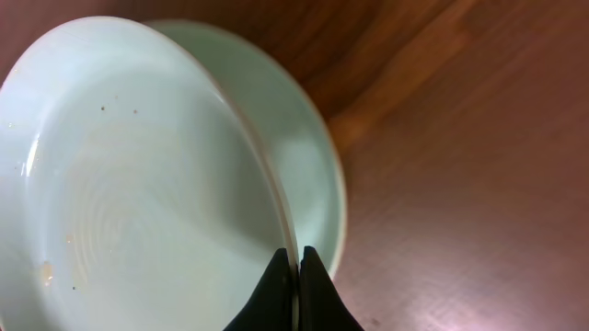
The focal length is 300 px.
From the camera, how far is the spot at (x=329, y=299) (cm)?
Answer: The spot at (x=329, y=299) sits about 6.3 cm away.
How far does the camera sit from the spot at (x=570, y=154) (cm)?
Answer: That's 13.3 cm.
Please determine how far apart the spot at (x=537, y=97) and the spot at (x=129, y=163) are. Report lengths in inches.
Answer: Roughly 7.3 in in a straight line.
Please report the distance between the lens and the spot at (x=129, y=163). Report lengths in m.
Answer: Roughly 0.132 m.
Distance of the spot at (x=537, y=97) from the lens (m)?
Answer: The camera is 0.134 m from the spot at (x=537, y=97).
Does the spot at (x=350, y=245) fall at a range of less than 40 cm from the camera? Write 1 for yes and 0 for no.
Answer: 1
